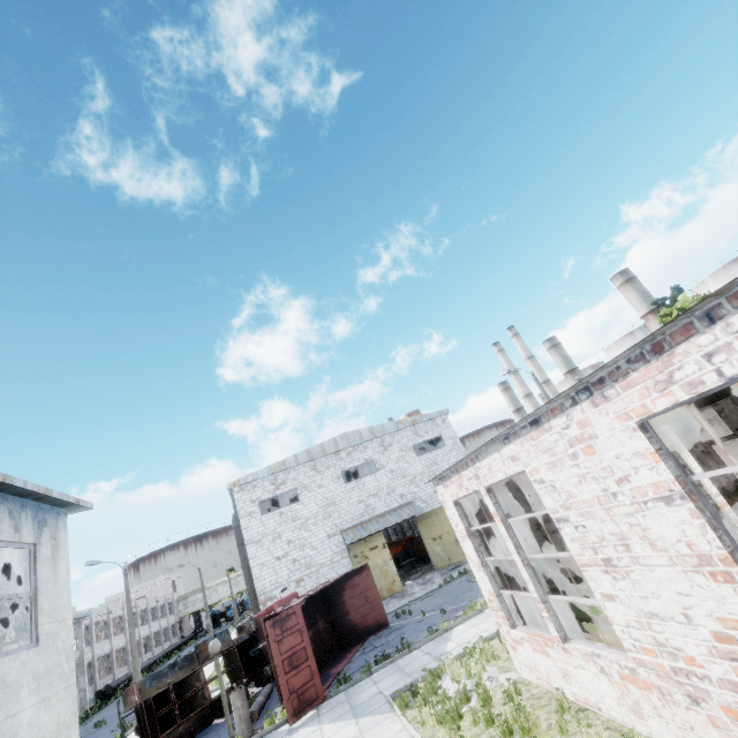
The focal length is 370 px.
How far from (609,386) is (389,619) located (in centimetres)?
2072

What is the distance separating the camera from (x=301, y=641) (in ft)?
43.6

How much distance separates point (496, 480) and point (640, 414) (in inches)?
150

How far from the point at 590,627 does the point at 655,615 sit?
12.1 ft

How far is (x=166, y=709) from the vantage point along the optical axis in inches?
563

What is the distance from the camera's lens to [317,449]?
29250 mm

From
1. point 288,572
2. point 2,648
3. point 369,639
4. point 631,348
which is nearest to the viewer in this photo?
point 631,348

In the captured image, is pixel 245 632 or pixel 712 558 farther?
pixel 245 632

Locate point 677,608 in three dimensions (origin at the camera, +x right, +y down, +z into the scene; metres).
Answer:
(4.01, 3.11, 4.80)

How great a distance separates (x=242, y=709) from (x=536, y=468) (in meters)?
13.8

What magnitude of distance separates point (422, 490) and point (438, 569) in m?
5.56

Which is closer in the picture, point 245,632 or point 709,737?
point 709,737

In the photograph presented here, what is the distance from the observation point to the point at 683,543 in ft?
14.8

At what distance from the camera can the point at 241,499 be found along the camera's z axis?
2684 cm

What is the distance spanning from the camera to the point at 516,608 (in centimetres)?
955

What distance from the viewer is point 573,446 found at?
18.7ft

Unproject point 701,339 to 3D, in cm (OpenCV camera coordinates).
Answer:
(342, -30, 379)

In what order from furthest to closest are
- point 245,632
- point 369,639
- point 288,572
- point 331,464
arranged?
point 331,464, point 288,572, point 245,632, point 369,639

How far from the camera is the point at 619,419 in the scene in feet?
16.0

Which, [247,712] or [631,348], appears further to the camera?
[247,712]

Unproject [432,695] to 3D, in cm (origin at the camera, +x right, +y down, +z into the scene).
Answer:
(167, 853, 962)

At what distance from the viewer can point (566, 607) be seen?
9781 mm

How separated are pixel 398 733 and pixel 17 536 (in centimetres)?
985
